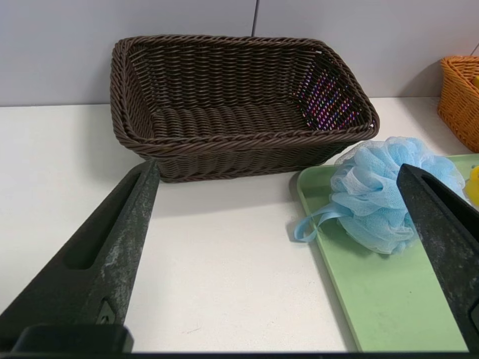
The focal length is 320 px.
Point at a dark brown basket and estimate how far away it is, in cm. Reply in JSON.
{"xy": [236, 106], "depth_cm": 49.4}
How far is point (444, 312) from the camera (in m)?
0.338
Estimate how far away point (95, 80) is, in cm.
44.1
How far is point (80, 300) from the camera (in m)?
0.066
